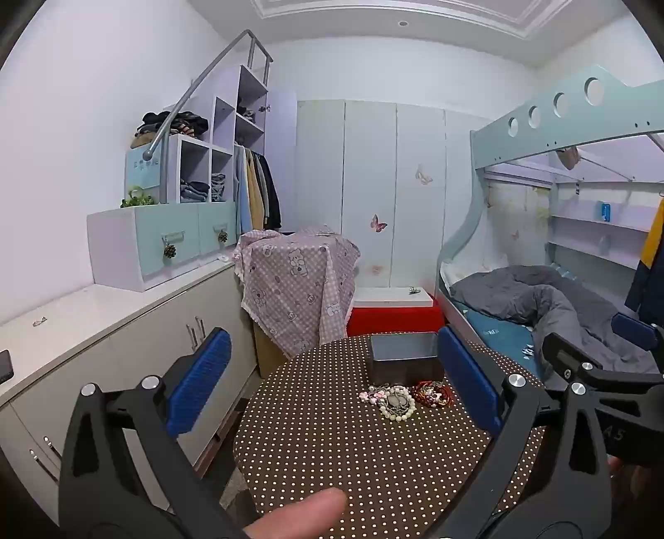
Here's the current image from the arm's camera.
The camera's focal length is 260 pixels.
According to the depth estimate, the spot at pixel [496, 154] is 1.33 m from the camera.
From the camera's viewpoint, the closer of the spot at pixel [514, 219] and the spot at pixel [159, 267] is the spot at pixel [159, 267].
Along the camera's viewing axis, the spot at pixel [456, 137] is 1.69 m out.
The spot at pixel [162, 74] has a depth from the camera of 0.94 m.
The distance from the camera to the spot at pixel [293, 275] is 1.24 m.
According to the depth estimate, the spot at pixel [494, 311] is 1.24 m from the camera.
